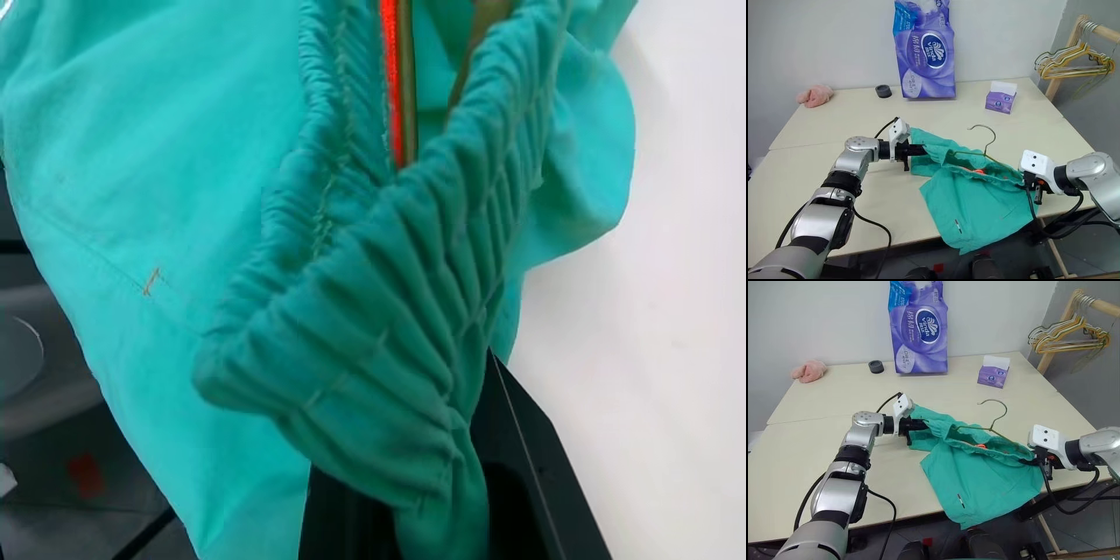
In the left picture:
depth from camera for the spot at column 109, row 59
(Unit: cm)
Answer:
About 14.9 cm.
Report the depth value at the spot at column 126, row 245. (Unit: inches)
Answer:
Roughly 5.2 in.
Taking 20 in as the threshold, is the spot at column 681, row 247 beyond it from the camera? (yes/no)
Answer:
no
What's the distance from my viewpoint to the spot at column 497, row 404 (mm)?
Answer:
It's about 68 mm away.
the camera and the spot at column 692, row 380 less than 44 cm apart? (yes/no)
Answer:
yes
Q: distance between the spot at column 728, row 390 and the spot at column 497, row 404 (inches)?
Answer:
It's about 7.7 in.
